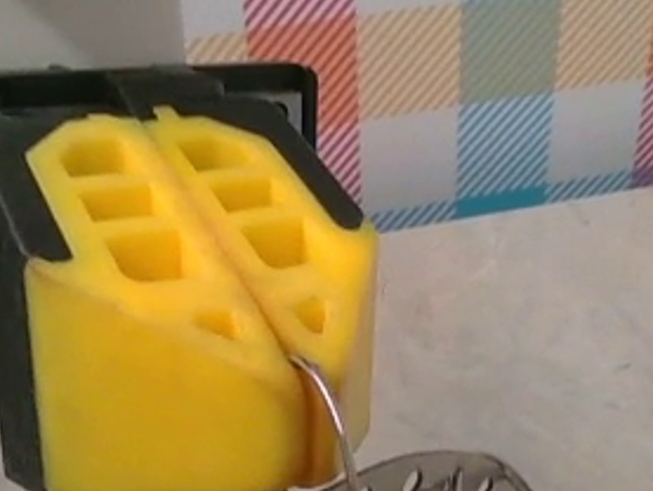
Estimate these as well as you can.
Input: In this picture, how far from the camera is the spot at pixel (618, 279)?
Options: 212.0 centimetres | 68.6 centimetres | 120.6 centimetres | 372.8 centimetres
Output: 68.6 centimetres
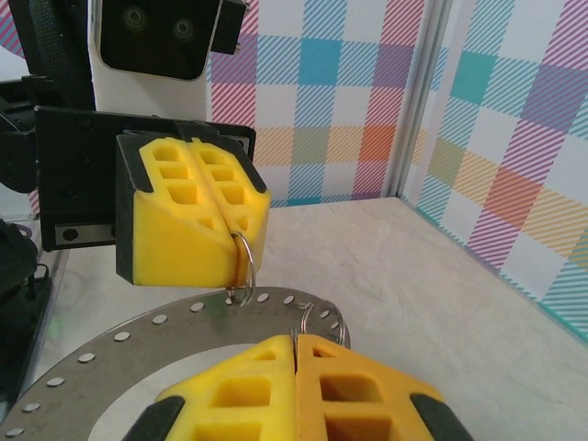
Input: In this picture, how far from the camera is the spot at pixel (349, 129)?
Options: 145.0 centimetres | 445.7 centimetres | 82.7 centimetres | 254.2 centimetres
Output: 82.7 centimetres
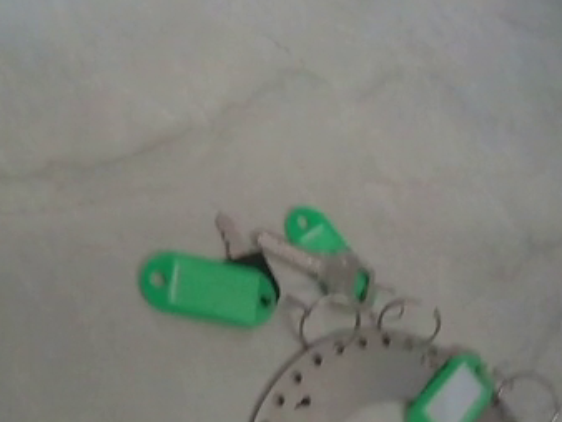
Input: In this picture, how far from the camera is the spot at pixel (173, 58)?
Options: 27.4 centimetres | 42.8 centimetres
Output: 27.4 centimetres
